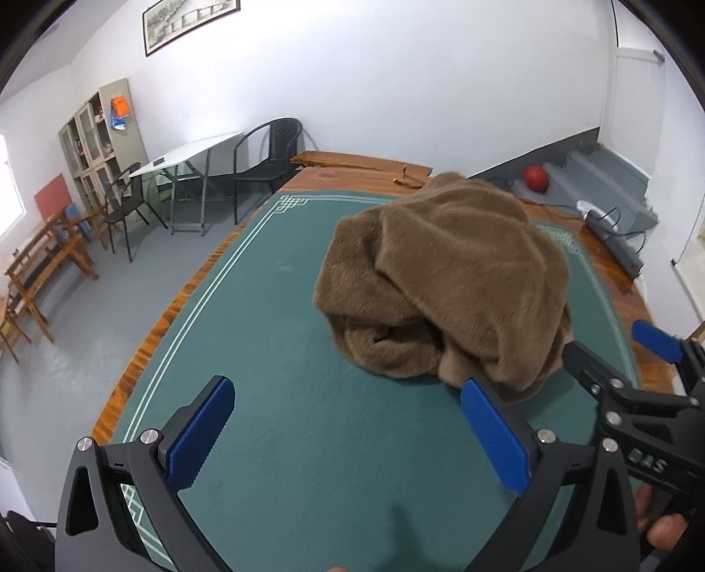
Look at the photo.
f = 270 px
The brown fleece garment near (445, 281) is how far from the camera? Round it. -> 9 in.
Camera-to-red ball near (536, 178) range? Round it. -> 56 in.
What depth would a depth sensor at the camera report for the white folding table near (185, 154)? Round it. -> 62 in.
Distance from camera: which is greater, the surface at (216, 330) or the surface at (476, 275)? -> The surface at (216, 330).
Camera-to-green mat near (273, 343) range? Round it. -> 13 in.
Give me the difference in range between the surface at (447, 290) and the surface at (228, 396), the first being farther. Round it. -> 5 in.
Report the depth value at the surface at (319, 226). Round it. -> 20 in.
